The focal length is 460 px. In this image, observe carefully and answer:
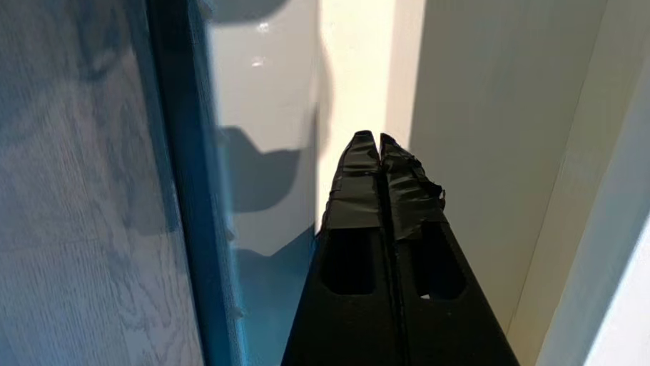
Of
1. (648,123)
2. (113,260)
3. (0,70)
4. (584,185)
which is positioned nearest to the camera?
(648,123)

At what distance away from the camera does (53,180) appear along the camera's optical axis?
0.49 meters

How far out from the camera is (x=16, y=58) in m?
0.43

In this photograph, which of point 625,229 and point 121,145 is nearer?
point 625,229

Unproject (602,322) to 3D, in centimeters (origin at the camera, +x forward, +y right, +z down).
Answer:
(14.8, 9.1, 4.6)

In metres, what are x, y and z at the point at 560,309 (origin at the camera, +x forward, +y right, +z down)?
(0.161, 0.084, 0.045)

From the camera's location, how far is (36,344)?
589 mm

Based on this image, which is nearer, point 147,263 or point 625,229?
point 625,229

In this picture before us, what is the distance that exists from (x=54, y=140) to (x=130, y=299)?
0.755 ft

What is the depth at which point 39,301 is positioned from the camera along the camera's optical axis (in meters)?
0.56

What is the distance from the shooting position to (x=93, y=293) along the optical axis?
1.893ft

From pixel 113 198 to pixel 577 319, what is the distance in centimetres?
49.1

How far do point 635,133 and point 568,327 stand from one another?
74 millimetres

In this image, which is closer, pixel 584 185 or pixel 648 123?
pixel 648 123

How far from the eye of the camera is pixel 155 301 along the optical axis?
2.000 feet

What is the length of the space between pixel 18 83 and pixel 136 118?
108 mm

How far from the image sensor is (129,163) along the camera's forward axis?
1.663ft

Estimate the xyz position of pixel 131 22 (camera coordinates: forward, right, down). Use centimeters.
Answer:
(43.8, -18.4, -15.3)

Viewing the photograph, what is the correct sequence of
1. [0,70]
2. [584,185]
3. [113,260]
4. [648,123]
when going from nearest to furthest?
1. [648,123]
2. [584,185]
3. [0,70]
4. [113,260]

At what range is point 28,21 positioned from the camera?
41.6 cm

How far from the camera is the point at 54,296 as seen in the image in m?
0.56

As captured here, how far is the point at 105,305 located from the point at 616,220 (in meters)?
0.60

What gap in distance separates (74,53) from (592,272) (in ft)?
1.52
